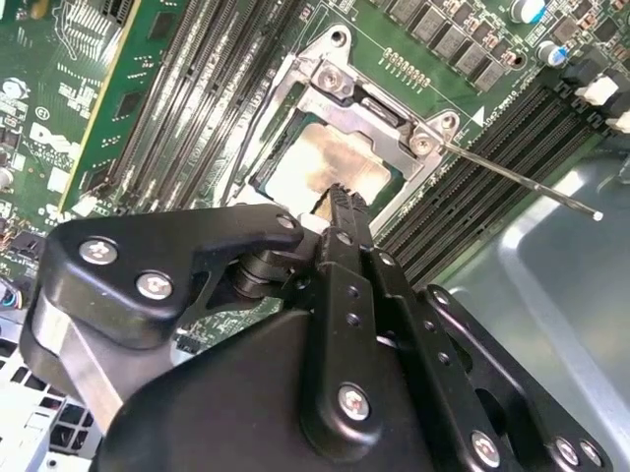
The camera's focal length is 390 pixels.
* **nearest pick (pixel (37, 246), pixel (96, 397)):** pixel (96, 397)
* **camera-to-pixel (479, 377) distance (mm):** 101
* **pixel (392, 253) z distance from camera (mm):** 197
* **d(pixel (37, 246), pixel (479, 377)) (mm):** 199
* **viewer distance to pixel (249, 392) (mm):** 62
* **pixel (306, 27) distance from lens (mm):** 138
